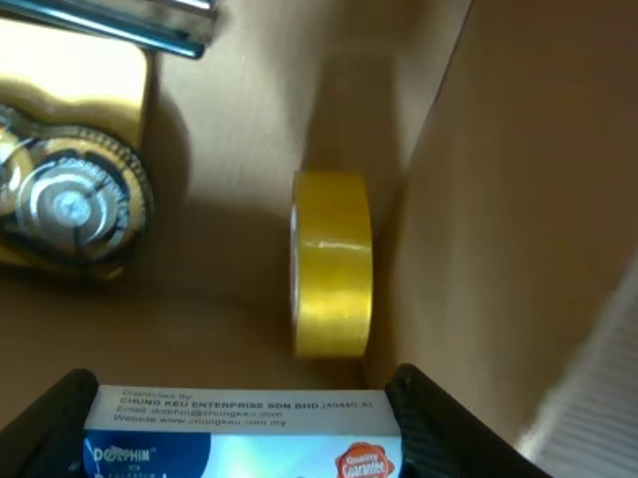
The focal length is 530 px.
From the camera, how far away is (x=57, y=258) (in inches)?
6.17

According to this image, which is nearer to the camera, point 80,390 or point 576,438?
point 80,390

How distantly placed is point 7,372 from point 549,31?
0.520ft

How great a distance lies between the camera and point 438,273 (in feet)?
0.496

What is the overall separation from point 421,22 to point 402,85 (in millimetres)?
19

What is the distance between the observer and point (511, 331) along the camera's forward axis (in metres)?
0.115

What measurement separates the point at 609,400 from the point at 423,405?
0.189 meters

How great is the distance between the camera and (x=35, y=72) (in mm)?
144

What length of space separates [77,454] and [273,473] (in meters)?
0.030

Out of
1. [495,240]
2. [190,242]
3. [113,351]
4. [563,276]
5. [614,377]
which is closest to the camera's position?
[563,276]

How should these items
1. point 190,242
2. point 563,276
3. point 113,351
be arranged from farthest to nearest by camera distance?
1. point 190,242
2. point 113,351
3. point 563,276

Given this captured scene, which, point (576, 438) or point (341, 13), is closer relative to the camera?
point (341, 13)

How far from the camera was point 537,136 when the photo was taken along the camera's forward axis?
121 millimetres

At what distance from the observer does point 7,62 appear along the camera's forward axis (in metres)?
0.142

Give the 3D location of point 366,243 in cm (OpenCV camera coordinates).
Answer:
(1.2, 0.1, 14.3)

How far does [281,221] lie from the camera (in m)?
0.185

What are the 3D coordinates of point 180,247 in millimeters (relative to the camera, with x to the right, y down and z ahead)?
(-50, 3, 184)

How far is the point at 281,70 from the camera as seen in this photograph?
0.164 meters

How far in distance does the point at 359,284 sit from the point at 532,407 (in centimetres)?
5.0

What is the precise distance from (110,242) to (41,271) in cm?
4.2

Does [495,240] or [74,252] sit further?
[74,252]

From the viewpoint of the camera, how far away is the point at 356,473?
84mm

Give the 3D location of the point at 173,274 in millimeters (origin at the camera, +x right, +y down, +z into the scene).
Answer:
(-53, 13, 188)
